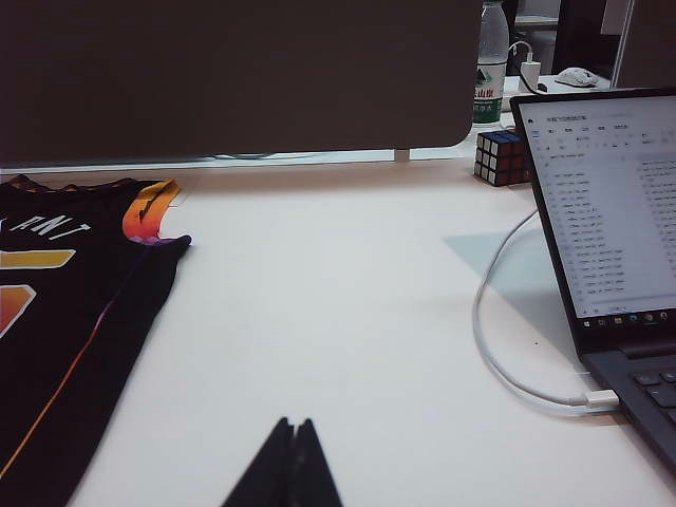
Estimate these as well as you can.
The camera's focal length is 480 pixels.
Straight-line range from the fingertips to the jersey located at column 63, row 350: 13 in.
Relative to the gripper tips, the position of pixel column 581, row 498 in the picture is lower.
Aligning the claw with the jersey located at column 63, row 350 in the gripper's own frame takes 8 in left and 6 in down.
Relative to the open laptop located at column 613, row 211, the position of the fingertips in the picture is lower.
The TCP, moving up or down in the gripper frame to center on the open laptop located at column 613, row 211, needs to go 3 in down.
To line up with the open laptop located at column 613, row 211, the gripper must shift right.
